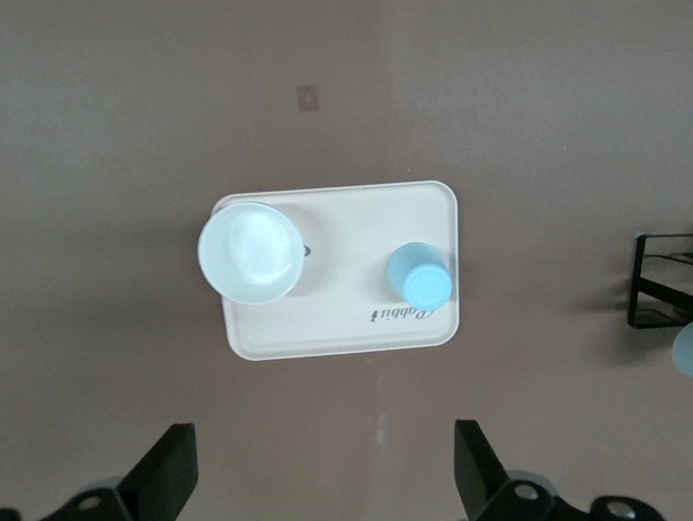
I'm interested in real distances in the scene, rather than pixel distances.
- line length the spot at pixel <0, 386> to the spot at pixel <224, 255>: 0.36 m
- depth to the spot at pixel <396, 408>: 0.61 m
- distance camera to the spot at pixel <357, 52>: 0.51 m
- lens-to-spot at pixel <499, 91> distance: 0.52 m
